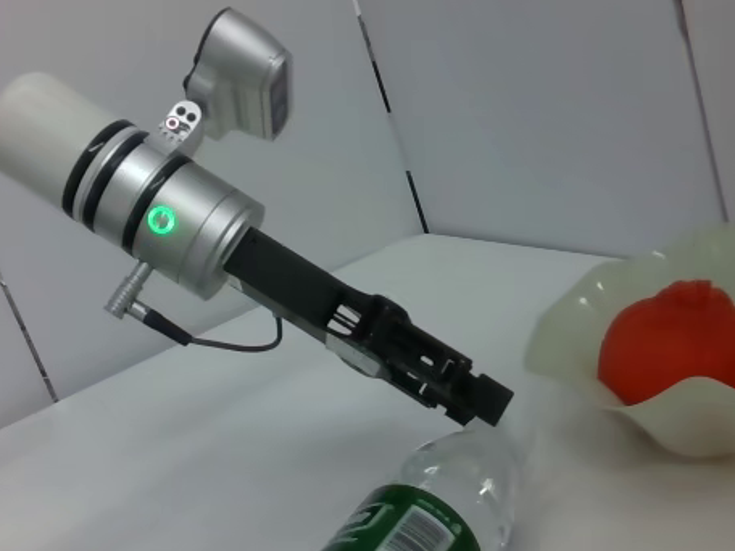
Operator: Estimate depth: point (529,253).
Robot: 85.6 centimeters.
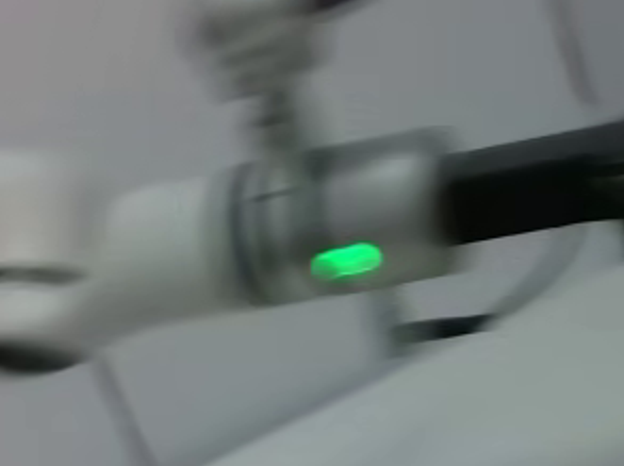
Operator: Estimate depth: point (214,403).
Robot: 93.4 centimeters.
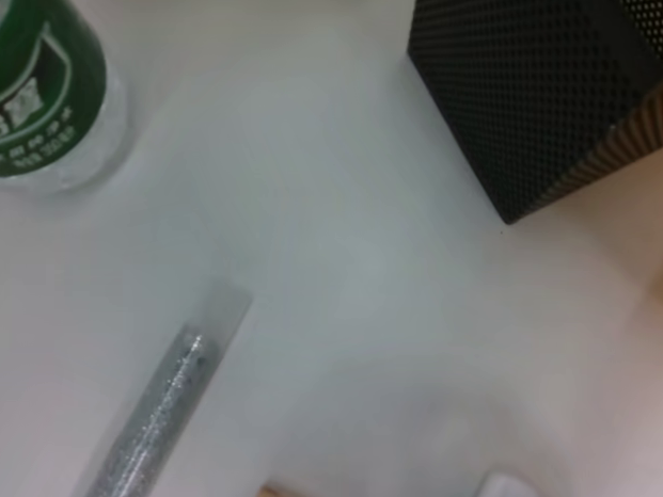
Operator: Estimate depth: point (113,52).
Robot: 23.0 centimeters.
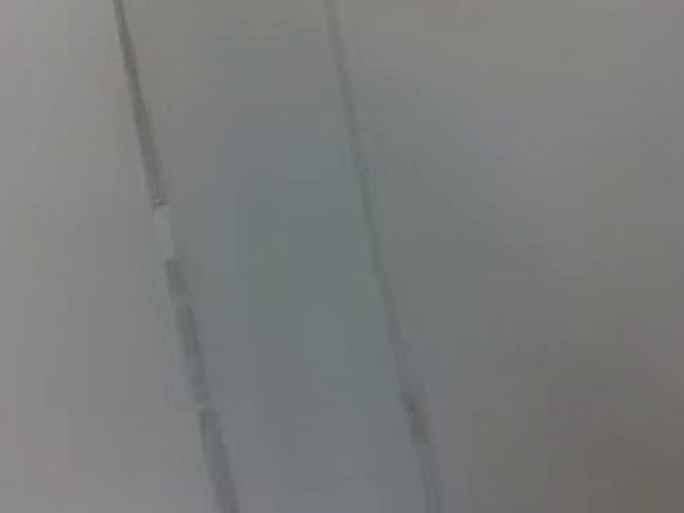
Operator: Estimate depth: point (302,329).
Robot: 64.0 centimeters.
